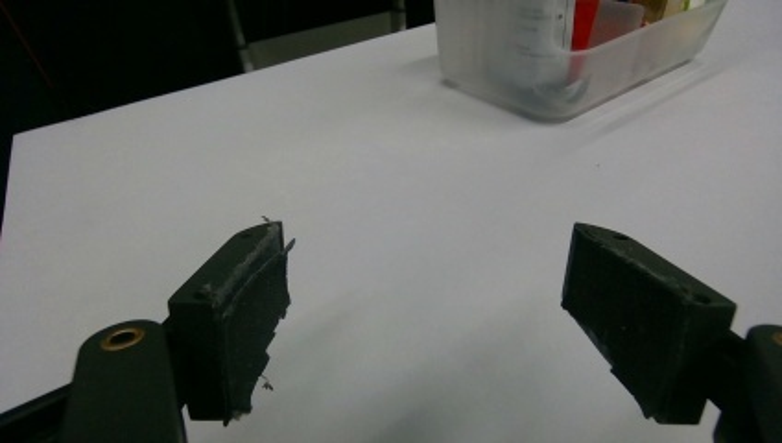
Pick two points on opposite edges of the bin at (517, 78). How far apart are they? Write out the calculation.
Physical size ≈ 22.2 cm
Edge pixels: (439, 60), (690, 60)
Apparent size = 690 - 439 = 251 px
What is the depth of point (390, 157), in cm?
26.0
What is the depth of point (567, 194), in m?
0.22
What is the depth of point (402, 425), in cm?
13.0
